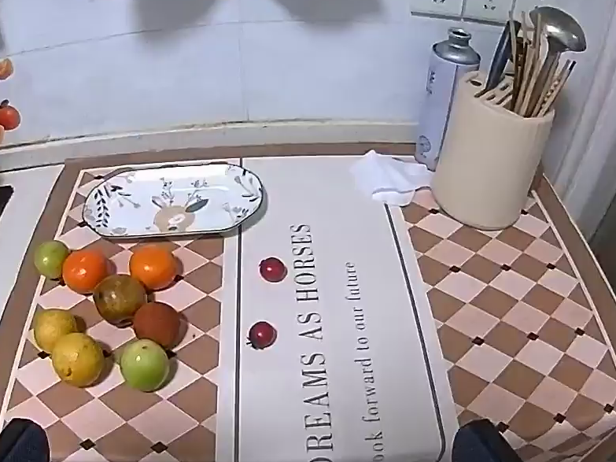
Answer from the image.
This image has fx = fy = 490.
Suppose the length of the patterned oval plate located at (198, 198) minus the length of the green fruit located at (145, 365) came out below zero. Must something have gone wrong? yes
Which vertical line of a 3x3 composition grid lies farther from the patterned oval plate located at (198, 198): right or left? right
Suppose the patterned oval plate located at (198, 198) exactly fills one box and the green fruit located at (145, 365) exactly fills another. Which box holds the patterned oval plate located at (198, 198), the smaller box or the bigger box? the bigger box
